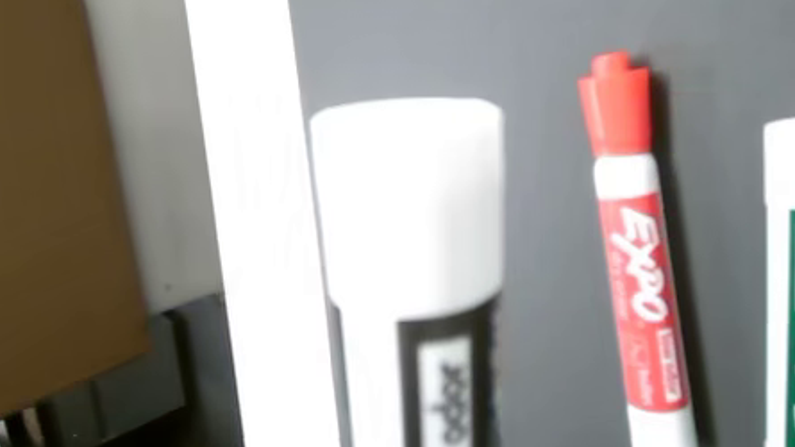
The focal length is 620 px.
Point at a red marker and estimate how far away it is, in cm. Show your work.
Location: (617, 90)
Endpoints: (607, 265), (669, 257)
Size in the image = √((669 - 607)² + (265 - 257)²) = 63 px
True size ≈ 1.7 cm
Depth = focal length · true size / size in the image = 620 · 1.7 / 63 = 16.7 cm
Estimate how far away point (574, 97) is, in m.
0.200
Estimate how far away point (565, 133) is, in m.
0.206
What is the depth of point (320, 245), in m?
0.337
